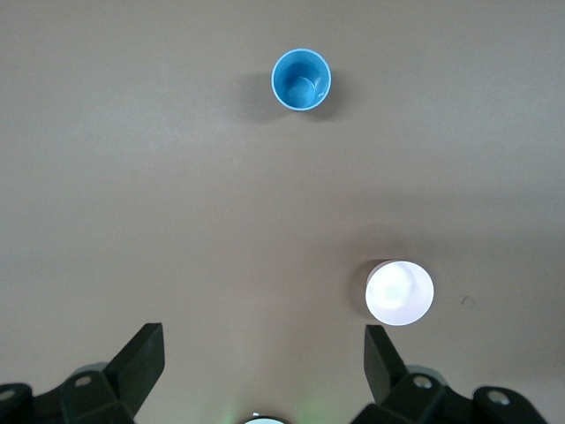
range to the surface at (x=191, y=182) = 60.7 cm
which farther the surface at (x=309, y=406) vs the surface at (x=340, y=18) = the surface at (x=309, y=406)
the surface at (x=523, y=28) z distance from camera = 55.7 cm
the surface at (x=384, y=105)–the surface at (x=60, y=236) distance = 62.8 cm
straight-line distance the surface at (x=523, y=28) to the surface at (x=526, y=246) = 37.3 cm
